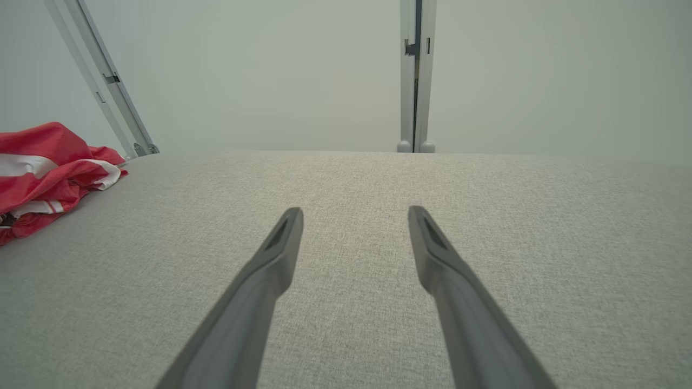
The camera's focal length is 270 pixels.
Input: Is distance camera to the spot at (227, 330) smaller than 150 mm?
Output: yes
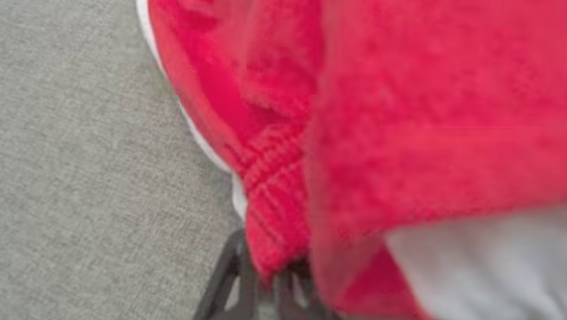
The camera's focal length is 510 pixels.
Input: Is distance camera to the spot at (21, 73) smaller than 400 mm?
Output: yes
